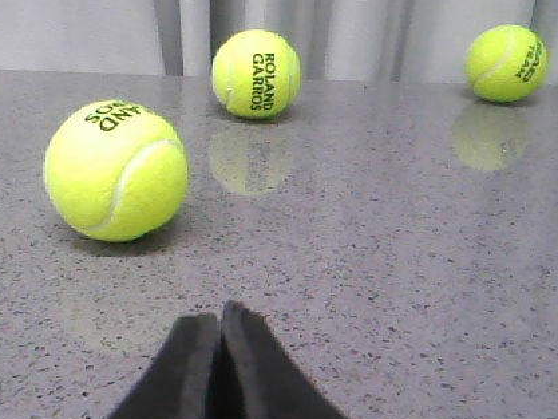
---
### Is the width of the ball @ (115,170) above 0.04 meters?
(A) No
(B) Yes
(B) Yes

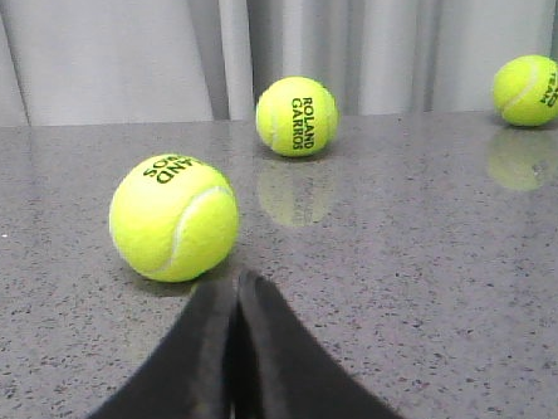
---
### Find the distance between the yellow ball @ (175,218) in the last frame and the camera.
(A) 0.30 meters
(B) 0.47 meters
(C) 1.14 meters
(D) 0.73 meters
(A) 0.30 meters

